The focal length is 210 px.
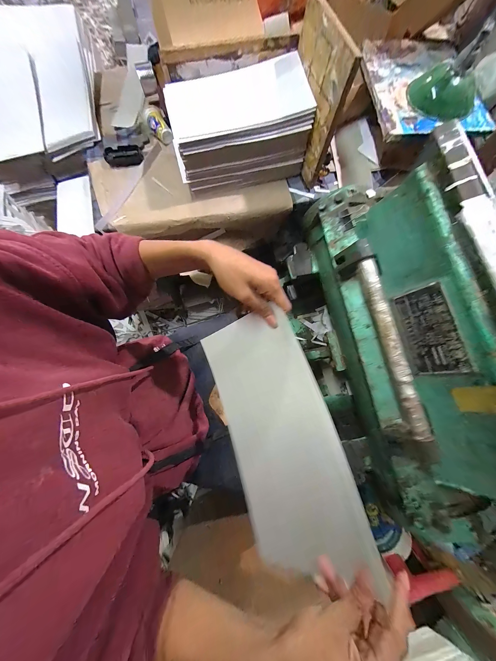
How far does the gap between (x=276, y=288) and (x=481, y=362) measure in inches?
15.71

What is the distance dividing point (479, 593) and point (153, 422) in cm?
123.9

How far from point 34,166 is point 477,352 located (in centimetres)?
134.3

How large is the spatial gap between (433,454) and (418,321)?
0.25 m

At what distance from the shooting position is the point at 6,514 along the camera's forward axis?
0.14 meters

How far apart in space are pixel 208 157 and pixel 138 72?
17.69 inches

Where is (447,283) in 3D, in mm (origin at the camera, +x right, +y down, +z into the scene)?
(377, -89, 403)

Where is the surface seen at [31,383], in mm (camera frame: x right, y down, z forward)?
(-190, 46, 187)

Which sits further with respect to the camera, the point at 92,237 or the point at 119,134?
the point at 119,134

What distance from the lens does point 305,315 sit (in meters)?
0.93

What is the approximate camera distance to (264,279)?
0.913ft

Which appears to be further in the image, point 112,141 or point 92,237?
point 112,141

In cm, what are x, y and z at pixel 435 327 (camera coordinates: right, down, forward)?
(37.8, -0.6, 42.8)

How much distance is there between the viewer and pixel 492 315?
35.9cm

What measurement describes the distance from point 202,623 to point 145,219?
2.812 ft

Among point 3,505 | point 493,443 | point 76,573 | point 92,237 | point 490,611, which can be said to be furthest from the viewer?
point 490,611

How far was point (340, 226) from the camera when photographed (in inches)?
20.32

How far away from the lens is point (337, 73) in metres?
0.45

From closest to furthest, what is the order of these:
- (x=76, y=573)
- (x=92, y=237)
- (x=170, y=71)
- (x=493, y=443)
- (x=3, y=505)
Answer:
(x=3, y=505), (x=76, y=573), (x=92, y=237), (x=493, y=443), (x=170, y=71)

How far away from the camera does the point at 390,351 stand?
0.39 metres

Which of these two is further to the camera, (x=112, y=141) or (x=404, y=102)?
(x=112, y=141)

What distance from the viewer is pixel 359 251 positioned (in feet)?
1.39

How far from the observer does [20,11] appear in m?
0.89
